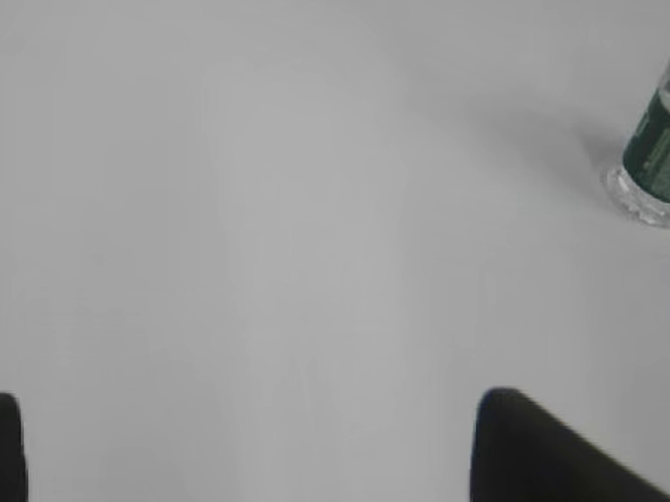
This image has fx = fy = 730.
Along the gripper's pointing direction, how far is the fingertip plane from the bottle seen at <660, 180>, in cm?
28 centimeters
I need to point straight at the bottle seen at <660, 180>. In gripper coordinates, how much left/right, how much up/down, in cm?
right 22 centimeters, down 4 centimeters
